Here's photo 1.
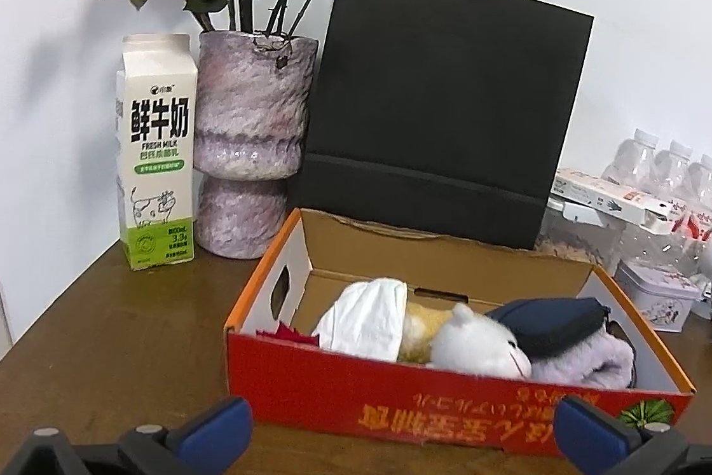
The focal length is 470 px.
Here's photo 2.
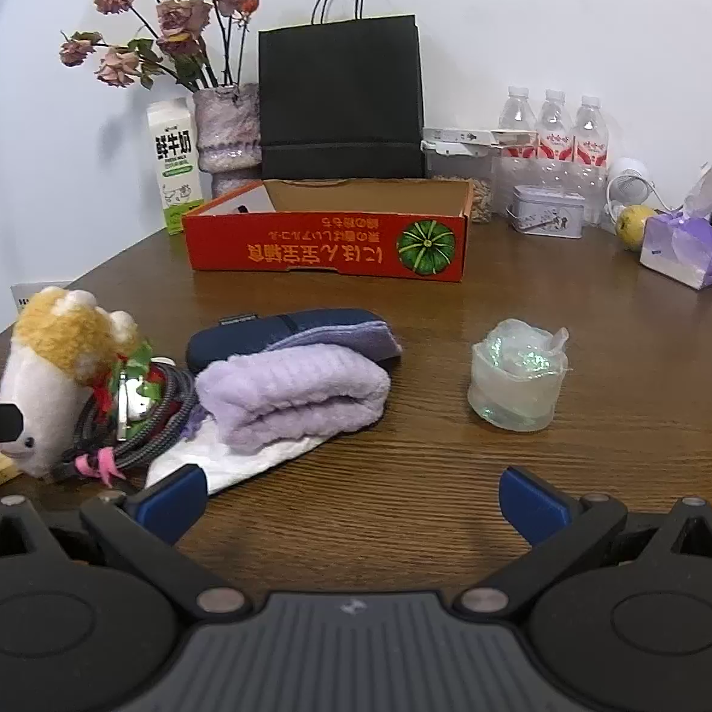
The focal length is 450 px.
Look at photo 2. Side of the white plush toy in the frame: left.
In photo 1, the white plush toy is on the right.
